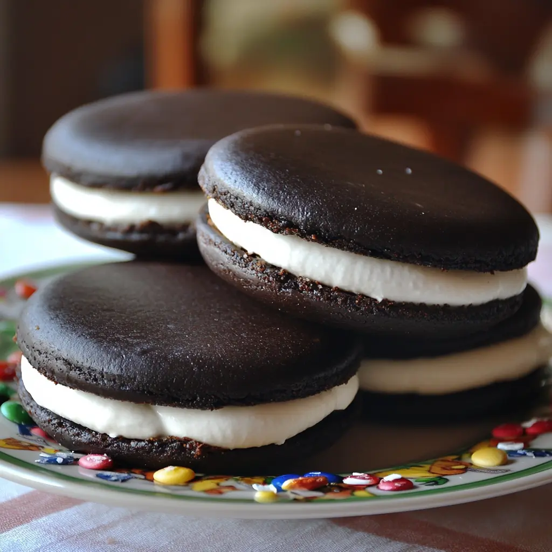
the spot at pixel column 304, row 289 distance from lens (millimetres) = 325
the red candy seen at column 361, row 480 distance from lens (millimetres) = 294
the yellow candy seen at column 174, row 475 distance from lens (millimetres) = 289
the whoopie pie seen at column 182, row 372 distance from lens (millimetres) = 298
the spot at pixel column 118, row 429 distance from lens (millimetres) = 304
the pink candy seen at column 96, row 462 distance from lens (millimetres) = 296
